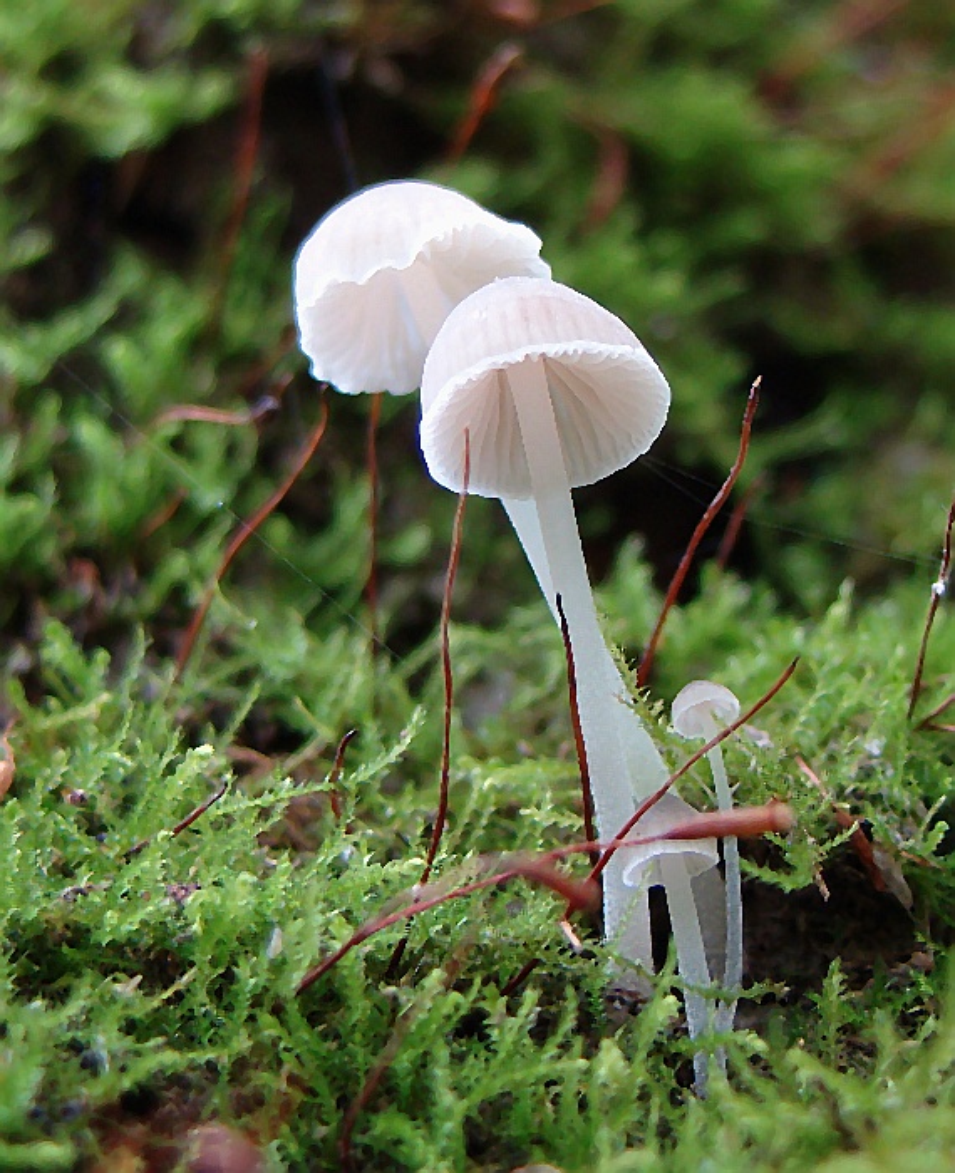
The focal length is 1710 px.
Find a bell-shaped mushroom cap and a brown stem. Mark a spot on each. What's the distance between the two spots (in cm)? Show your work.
Bell-shaped mushroom cap: pixel (575, 377), depth ≈ 7.3 cm
Brown stem: pixel (563, 882), depth ≈ 6.0 cm
Difference across the image ≈ 1.9 cm
Depth difference = 7.3 - 6.0 = 1.3 cm
Distance = √(difference across the image² + depth difference²) = √(1.9² + 1.3²) = 2.3 cm
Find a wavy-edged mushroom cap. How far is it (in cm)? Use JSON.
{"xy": [397, 280], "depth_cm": 7.8}
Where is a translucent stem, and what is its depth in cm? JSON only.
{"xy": [578, 615], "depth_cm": 7.0}
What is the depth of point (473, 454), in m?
0.074
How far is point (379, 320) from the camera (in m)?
0.080
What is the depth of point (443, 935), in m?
0.069
